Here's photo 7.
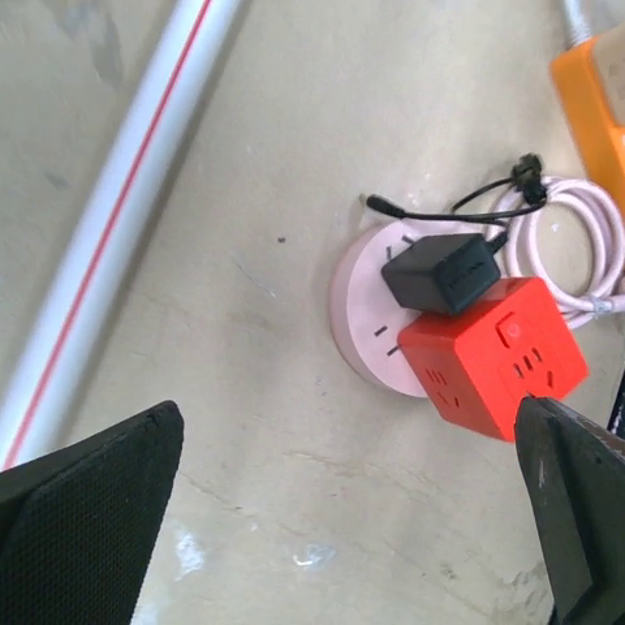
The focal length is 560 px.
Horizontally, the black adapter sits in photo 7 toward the right.
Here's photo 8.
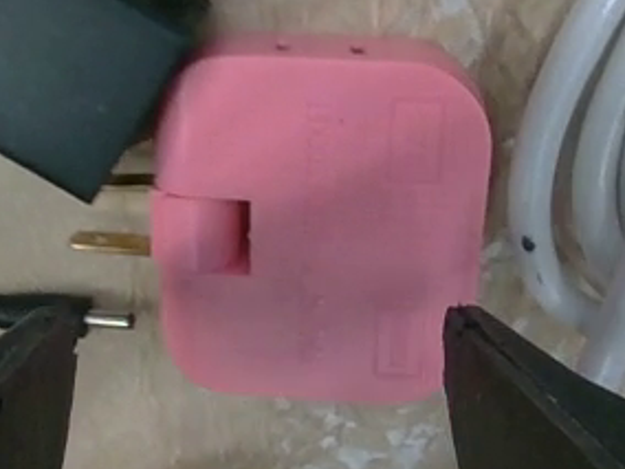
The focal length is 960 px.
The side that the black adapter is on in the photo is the left.
